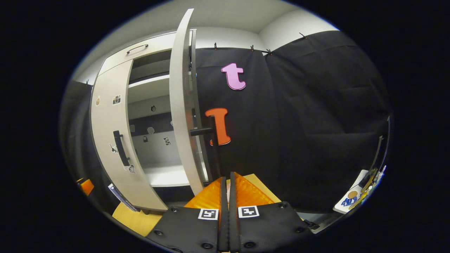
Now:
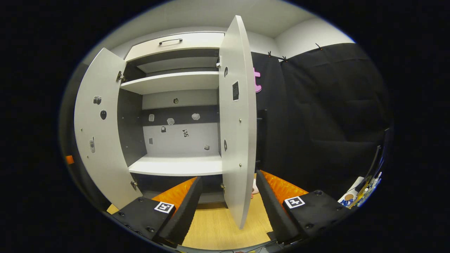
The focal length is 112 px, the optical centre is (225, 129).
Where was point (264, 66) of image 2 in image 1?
[247, 61]
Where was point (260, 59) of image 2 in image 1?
[242, 54]
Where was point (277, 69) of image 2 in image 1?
[261, 62]
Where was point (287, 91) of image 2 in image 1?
[274, 85]
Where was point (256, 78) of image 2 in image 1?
[239, 74]
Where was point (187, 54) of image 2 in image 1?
[157, 59]
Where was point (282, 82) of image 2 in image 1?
[268, 76]
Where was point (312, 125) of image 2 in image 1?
[305, 119]
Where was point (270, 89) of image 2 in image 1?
[256, 84]
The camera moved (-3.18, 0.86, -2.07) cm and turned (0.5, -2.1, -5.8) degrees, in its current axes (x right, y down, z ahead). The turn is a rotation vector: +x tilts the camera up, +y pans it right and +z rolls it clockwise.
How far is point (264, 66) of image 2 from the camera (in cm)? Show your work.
In image 1: (247, 61)
Lens distortion: too large to triangulate
Estimated depth ≈ 35.0 cm
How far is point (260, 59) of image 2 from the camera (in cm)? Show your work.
In image 1: (242, 54)
Lens distortion: too large to triangulate
Estimated depth ≈ 34.6 cm
